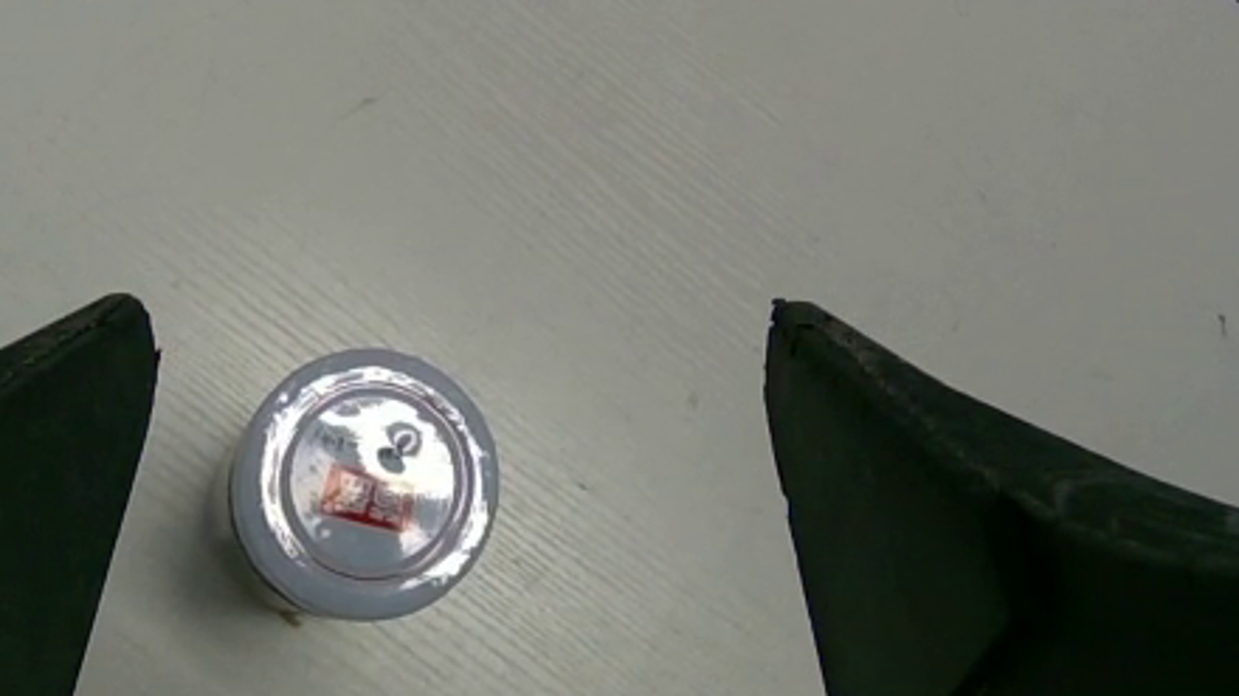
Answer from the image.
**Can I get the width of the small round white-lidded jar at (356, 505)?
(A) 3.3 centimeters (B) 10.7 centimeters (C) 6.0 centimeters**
C

